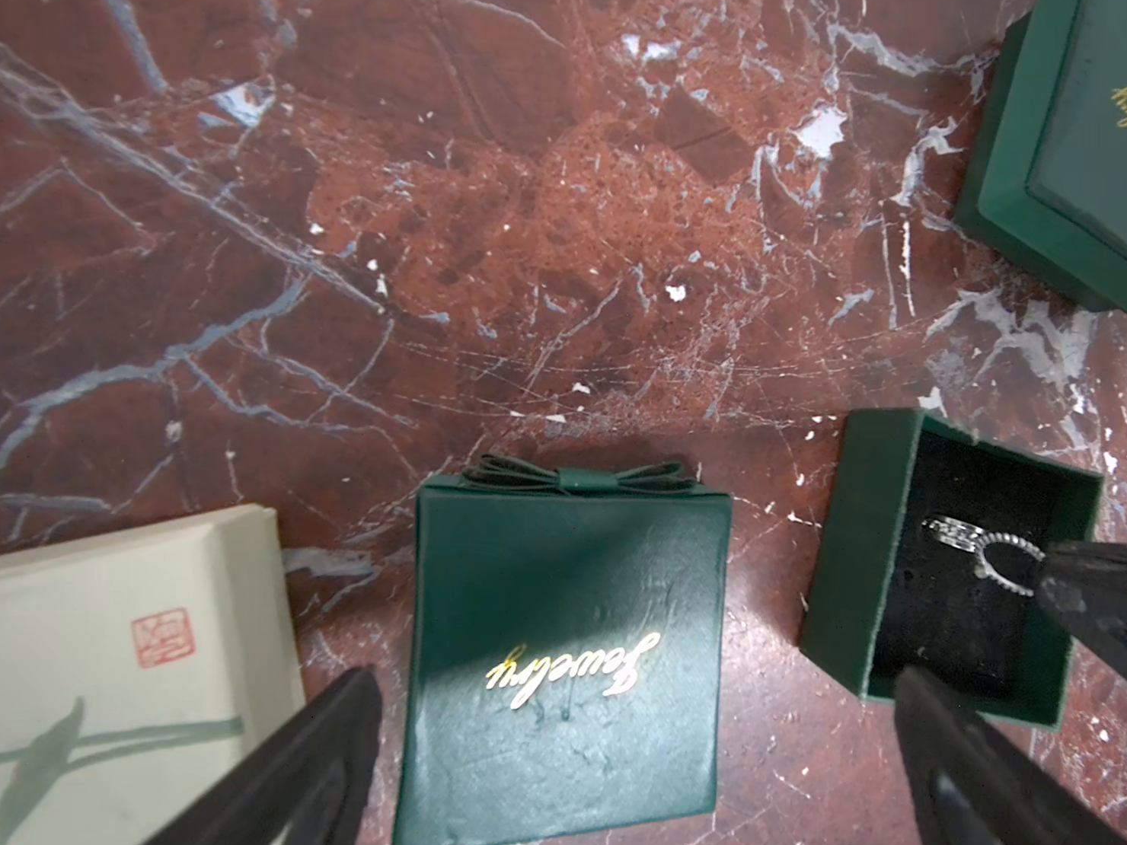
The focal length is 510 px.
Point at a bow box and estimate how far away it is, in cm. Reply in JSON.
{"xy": [571, 566], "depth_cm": 13.3}
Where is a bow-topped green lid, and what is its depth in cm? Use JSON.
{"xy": [500, 474], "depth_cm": 13.4}
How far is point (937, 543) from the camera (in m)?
0.17
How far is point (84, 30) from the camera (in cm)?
12.2
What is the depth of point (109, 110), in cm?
12.3
